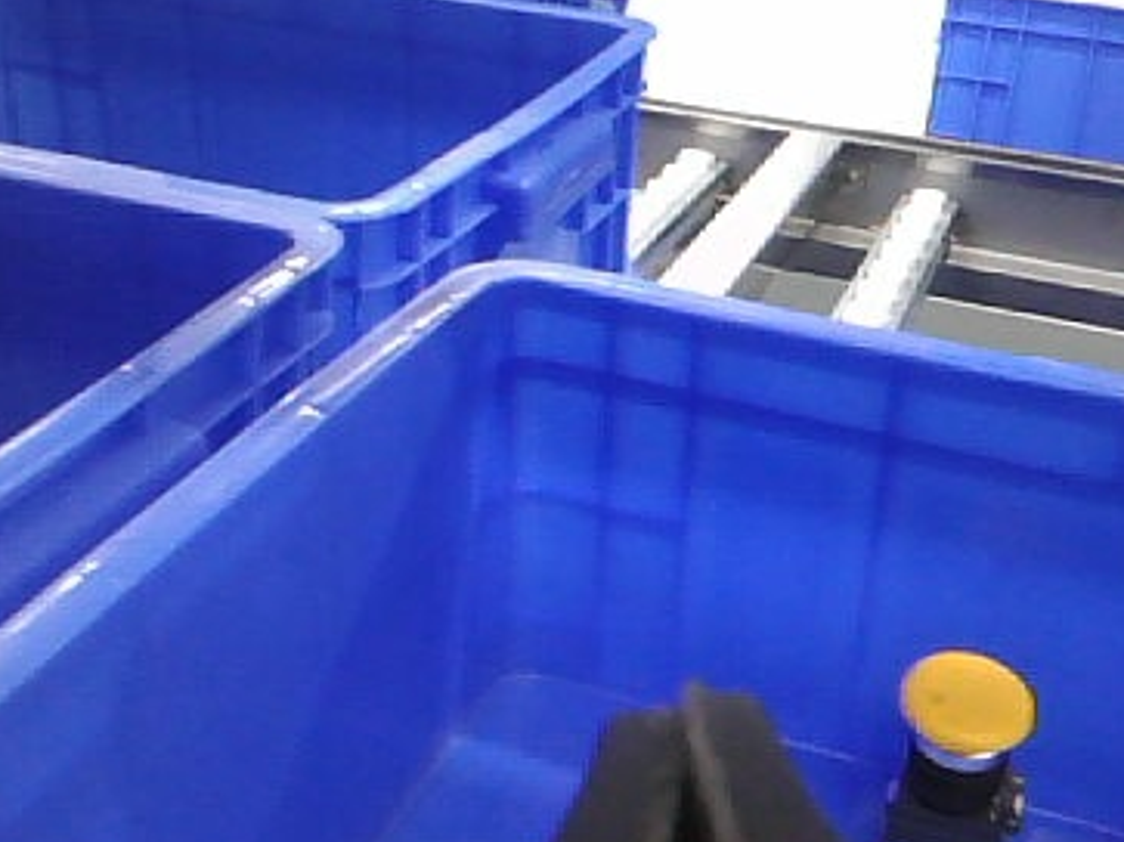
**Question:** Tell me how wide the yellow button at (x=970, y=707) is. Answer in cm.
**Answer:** The real-world width of the yellow button at (x=970, y=707) is close to 4 centimeters.

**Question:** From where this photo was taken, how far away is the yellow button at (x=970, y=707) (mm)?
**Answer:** From where the picture was taken, the yellow button at (x=970, y=707) is about 423 millimeters away.

